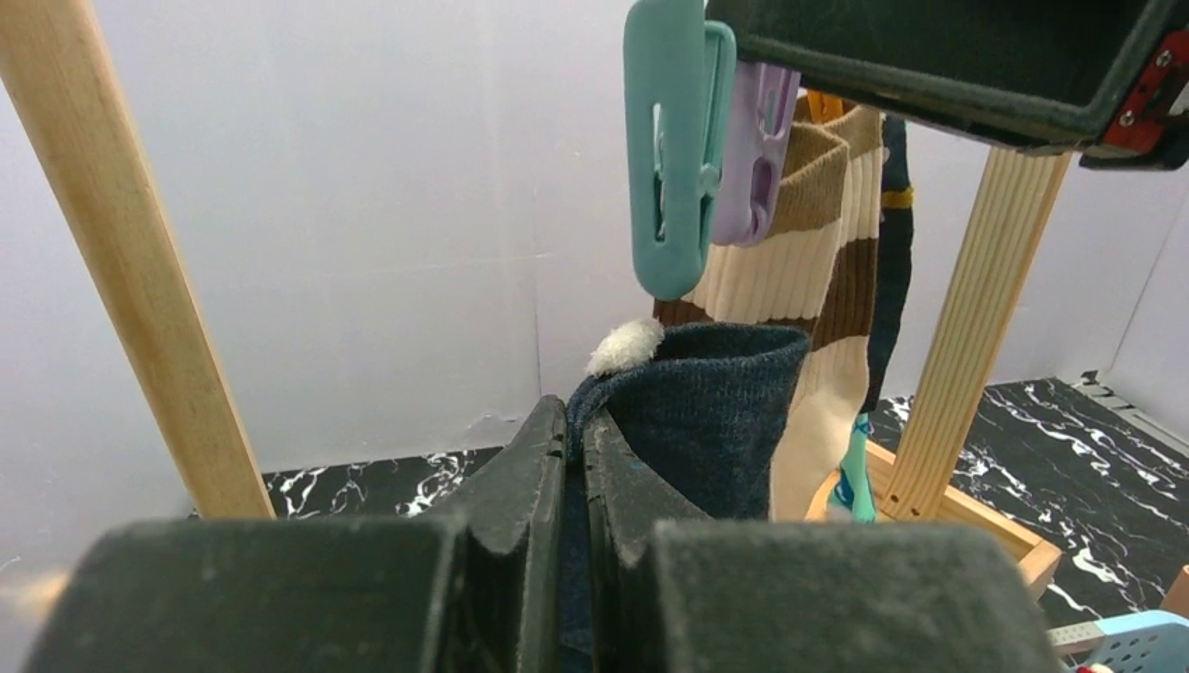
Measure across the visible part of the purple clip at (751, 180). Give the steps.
Physical size ≈ 4.3 cm
Endpoints: (742, 246), (769, 64)
Apparent size = √((769 - 742)² + (246 - 64)²) = 184 px
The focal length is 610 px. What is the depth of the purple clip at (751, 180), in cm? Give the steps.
Depth = focal length × physical size / apparent size = 610 × 4.3 / 184 = 14.3 cm
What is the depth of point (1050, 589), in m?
0.530
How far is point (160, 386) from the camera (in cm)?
14.8
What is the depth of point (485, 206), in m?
0.616
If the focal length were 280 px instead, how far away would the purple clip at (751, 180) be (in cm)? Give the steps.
Depth = focal length × physical size / apparent size = 280 × 4.3 / 184 = 6.5 cm
